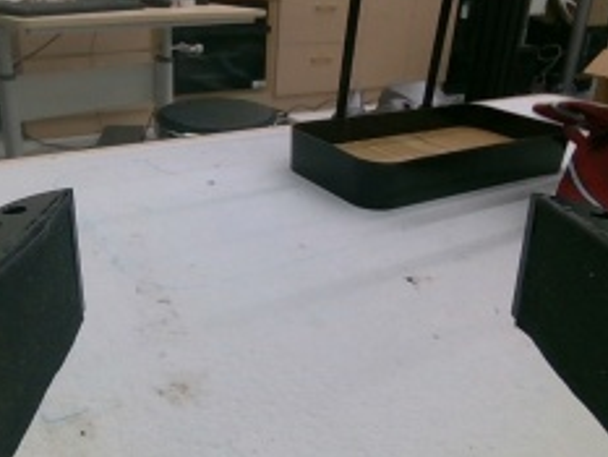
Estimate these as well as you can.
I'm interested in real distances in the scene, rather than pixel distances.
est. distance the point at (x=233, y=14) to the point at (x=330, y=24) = 143 cm
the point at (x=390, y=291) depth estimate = 27 cm
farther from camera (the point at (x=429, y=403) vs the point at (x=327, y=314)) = The point at (x=327, y=314)
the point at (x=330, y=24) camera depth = 296 cm
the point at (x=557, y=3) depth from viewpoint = 314 cm
